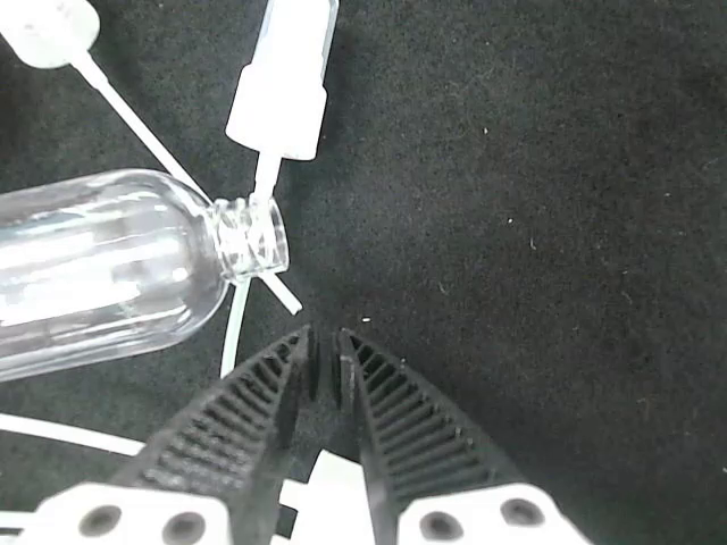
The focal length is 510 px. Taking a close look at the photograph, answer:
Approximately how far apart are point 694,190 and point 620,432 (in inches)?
2.85

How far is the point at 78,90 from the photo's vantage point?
0.528 feet

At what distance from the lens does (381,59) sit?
15.5 cm

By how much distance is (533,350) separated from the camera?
151mm

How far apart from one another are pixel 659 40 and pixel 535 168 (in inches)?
1.99

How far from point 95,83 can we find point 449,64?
110 mm

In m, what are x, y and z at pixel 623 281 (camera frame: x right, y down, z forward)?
(0.077, 0.004, 0.149)

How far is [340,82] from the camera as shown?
15.7cm

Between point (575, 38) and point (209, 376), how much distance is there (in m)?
0.148

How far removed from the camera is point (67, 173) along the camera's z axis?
0.163m

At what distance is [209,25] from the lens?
158 mm

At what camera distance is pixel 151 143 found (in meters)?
0.159

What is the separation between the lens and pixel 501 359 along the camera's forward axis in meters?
0.151

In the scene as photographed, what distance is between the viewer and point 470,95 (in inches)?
5.97

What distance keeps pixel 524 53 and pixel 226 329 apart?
121mm

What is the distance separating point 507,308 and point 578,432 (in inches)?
1.60

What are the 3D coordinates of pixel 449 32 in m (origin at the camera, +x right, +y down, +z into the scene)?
(0.028, -0.069, 0.153)

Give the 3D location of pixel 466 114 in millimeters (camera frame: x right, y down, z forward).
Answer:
(33, -45, 152)
